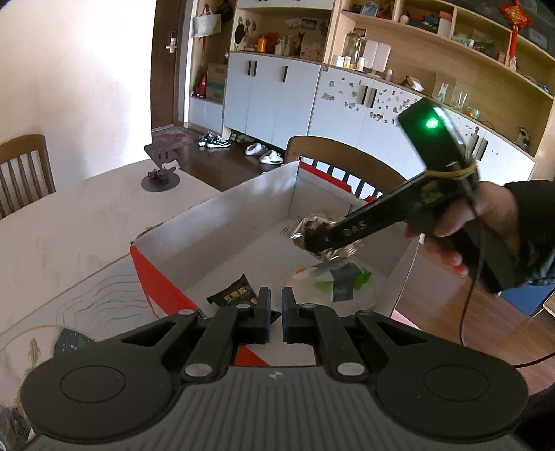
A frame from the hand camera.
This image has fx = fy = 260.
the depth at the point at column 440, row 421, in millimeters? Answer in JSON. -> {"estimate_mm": 35}
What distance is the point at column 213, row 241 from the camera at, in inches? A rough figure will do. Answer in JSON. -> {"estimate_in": 12}
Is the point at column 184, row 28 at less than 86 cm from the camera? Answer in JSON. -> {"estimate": false}
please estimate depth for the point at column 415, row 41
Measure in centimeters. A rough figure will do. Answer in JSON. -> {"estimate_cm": 129}
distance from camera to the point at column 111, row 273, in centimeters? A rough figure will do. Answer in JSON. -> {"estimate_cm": 30}
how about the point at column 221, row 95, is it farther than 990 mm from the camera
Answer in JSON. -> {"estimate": true}
